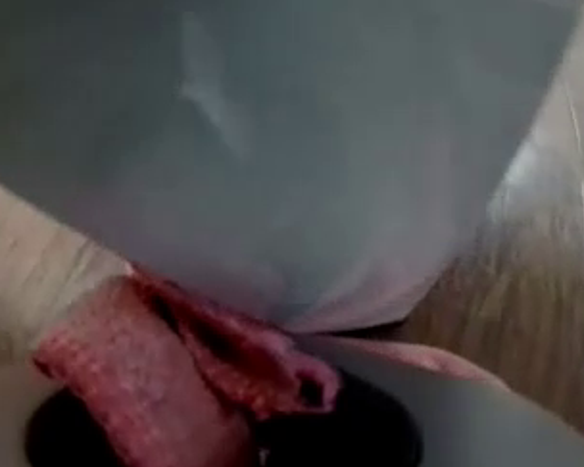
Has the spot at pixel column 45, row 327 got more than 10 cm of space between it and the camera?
Yes
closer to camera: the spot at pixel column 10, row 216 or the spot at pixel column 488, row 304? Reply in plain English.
Should be the spot at pixel column 488, row 304.
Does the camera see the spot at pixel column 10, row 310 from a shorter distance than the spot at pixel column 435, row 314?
No
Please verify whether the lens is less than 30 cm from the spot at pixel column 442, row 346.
Yes
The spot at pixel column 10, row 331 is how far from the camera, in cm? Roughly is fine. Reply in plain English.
Its depth is about 20 cm.
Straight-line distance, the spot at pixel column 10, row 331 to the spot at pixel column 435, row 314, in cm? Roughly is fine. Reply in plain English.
Around 34 cm.
